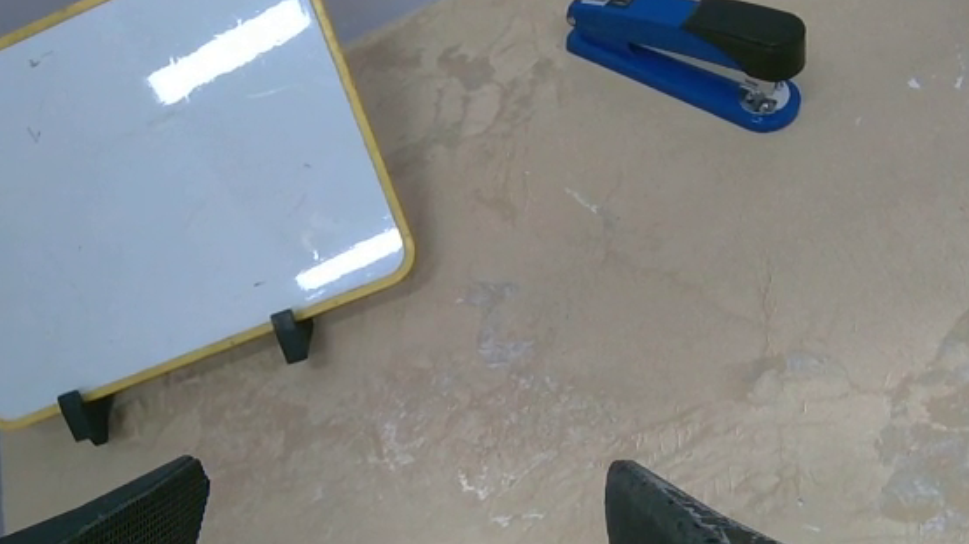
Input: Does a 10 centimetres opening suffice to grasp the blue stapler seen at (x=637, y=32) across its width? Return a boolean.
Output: True
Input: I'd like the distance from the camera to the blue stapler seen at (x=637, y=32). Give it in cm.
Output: 40.6 centimetres
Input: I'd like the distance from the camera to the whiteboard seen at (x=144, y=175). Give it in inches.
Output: 15.7 inches
